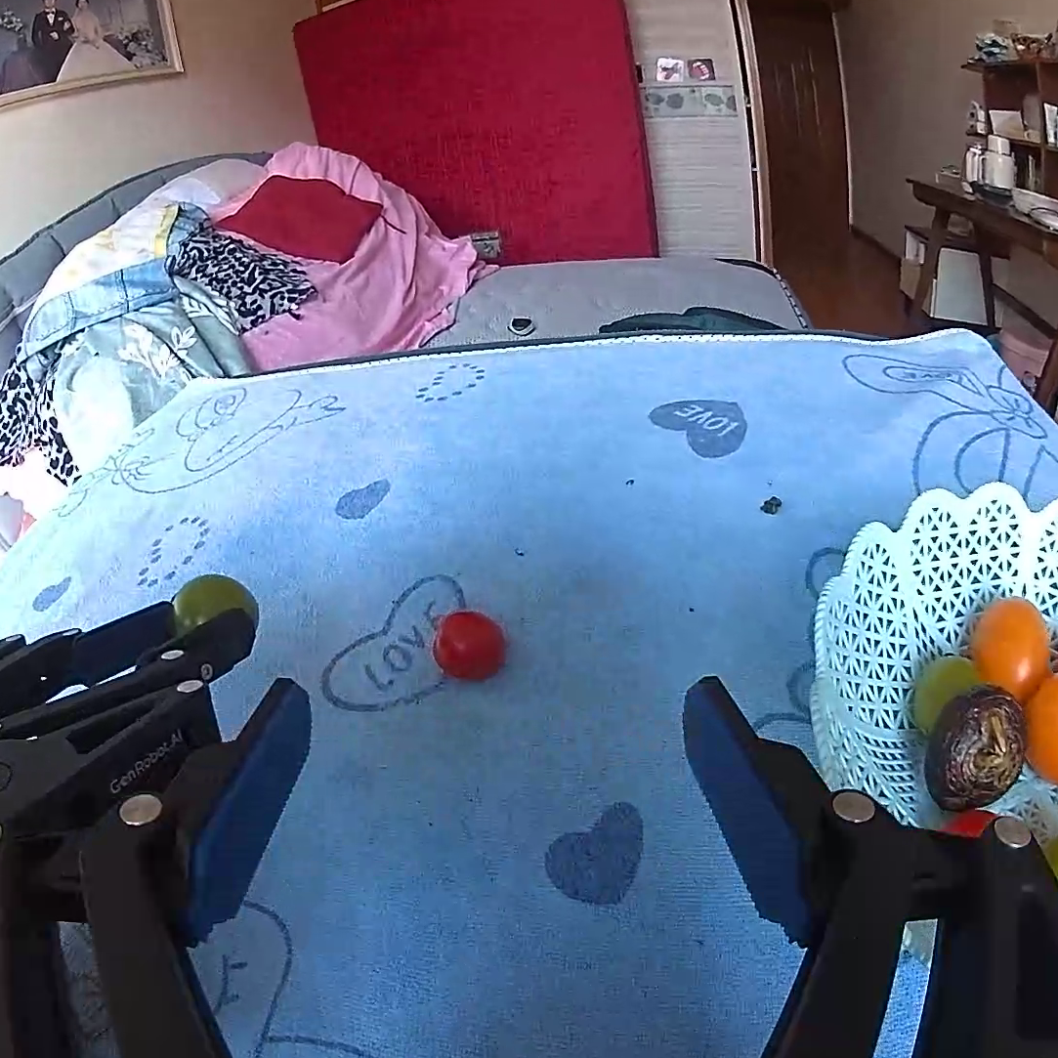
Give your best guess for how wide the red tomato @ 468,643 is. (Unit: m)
0.029
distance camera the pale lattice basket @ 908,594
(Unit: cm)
18.4
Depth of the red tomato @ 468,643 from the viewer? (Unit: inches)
9.1
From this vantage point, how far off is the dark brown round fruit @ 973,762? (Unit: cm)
12.6
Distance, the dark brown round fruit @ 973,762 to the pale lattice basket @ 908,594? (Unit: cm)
7.4
